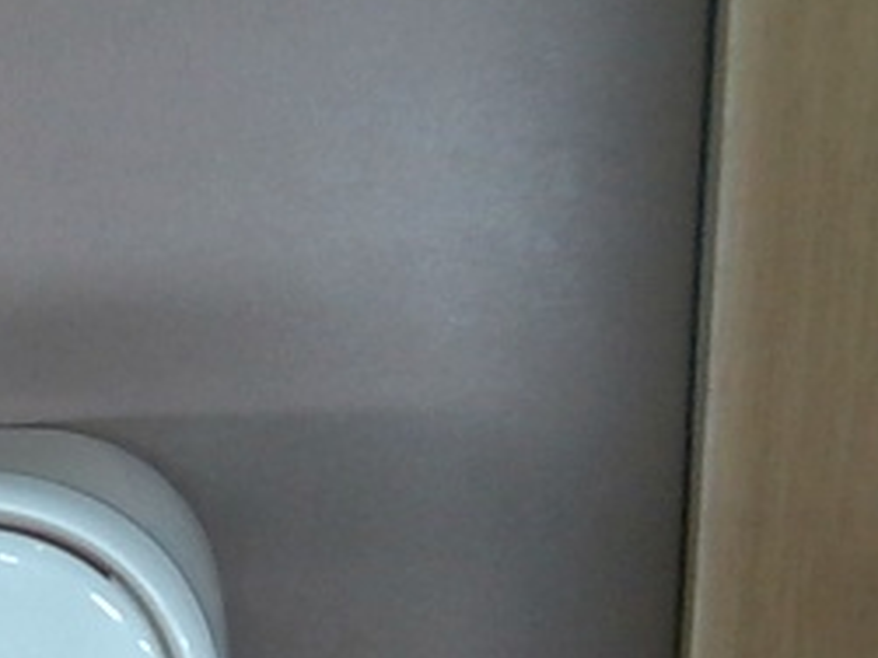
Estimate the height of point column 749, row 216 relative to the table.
1.6 centimetres.
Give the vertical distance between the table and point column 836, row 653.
1.7 centimetres.
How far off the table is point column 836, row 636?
1.7 centimetres.
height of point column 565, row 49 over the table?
0.0 centimetres.
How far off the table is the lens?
39.4 centimetres.
